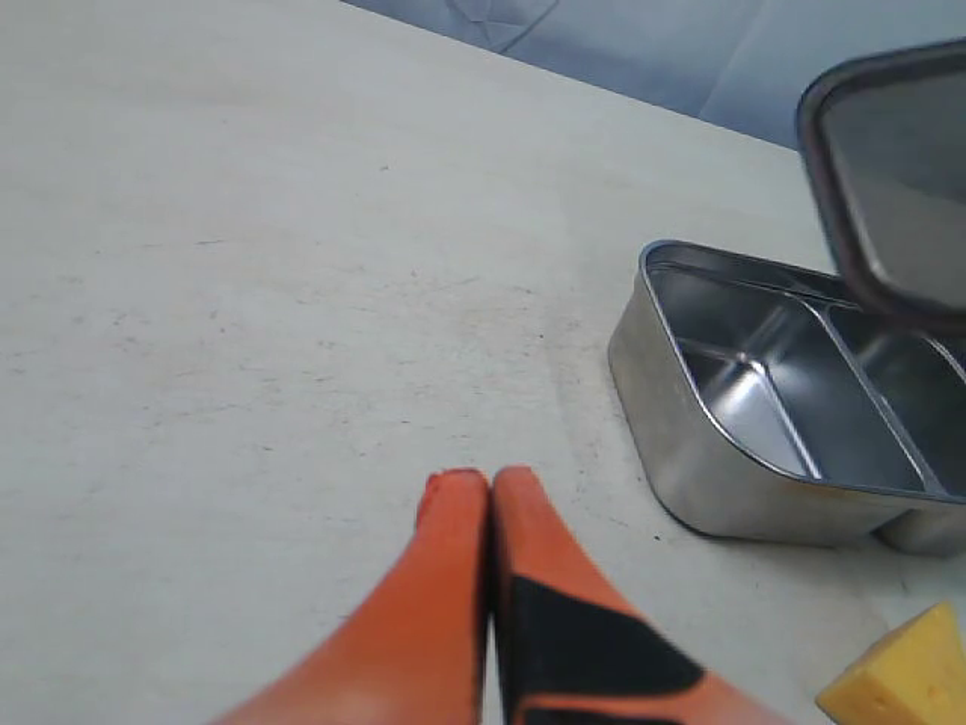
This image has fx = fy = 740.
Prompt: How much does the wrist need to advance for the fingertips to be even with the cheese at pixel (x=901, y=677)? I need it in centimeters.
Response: 10.9 centimetres

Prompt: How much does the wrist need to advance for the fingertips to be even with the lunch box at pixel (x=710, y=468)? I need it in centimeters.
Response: 15.5 centimetres

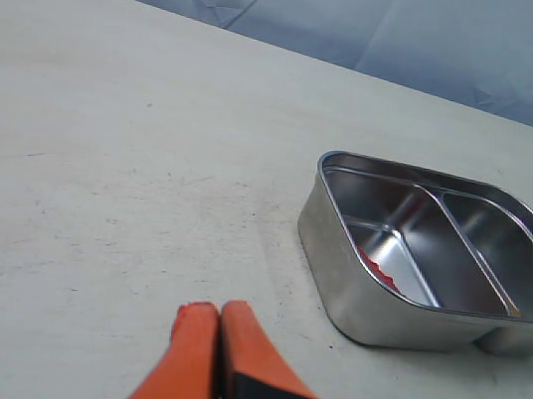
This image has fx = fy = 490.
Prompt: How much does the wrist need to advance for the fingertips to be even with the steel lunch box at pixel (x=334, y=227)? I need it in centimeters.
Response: 19.3 centimetres

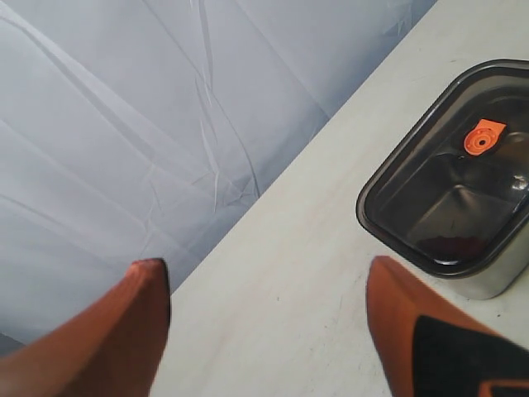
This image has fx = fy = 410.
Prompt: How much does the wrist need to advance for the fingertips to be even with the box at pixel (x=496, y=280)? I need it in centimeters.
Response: 17.8 centimetres

